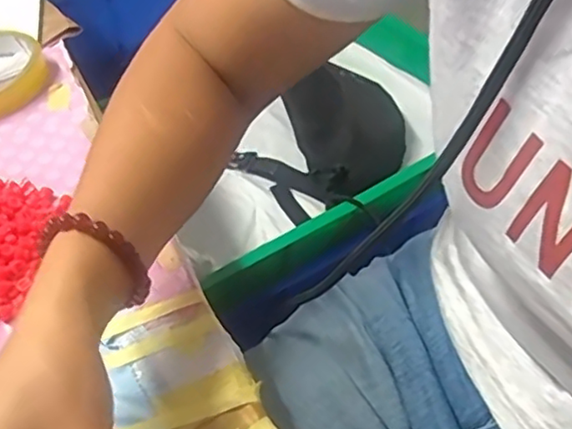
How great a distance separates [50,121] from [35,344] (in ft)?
1.00

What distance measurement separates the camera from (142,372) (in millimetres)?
336

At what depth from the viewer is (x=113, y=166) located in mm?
297

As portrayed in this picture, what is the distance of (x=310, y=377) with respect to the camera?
38.7 centimetres

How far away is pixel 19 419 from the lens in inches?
8.09

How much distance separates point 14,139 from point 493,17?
14.46 inches

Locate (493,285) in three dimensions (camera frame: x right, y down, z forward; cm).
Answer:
(10.1, 3.7, 33.6)

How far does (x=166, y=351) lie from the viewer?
34.7 centimetres

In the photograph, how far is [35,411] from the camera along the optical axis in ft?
0.68

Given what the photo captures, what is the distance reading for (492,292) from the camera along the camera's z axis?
343 mm

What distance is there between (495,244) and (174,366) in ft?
0.57

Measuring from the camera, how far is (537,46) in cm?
22.4

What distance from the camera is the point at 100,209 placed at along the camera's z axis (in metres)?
0.27

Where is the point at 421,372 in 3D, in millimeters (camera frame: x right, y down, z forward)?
(80, 98, 398)

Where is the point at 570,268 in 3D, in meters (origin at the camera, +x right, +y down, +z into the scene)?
(0.095, 0.020, 0.236)

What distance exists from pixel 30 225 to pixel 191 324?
0.432ft

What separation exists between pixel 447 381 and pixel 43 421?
10.04 inches
